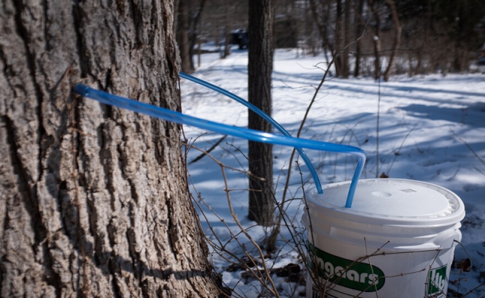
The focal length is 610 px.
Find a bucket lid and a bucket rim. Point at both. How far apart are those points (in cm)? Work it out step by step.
Bucket lid: pixel (391, 203), depth: about 119.3 cm
Bucket rim: pixel (385, 219), depth: about 111.7 cm
Offset across the image: about 3.7 cm
Depth offset = 119.3 - 111.7 = 7.6 cm
Straight-line distance = sqrt(offset across the image^2 + depth offset^2) = sqrt(3.7^2 + 7.6^2) = 8.5 cm
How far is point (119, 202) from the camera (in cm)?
105.8
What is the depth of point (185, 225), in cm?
118.5
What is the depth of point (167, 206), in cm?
113.2
